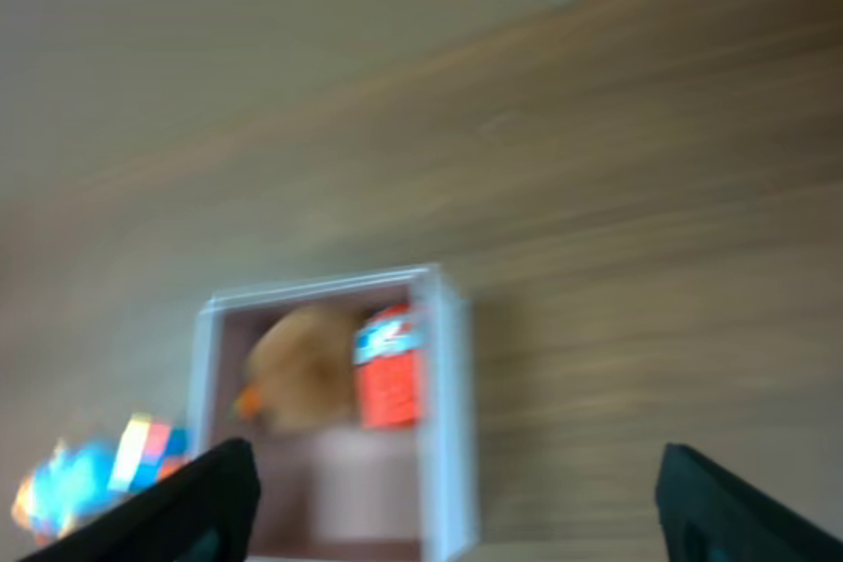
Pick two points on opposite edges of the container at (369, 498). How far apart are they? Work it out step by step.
Physical size ≈ 22.2 cm
Edges: (189, 423), (471, 411)
Size in the image = sqrt((471 - 189)^2 + (423 - 411)^2) = 282 px
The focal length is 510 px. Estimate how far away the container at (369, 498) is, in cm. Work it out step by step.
Depth = focal length * physical size / size in the image = 510 * 22.2 / 282 = 40.1 cm
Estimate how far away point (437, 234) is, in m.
0.479
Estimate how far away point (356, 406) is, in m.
0.414
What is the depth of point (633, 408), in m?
0.385
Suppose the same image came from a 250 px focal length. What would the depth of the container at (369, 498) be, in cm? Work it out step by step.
Depth = focal length * physical size / size in the image = 250 * 22.2 / 282 = 19.7 cm
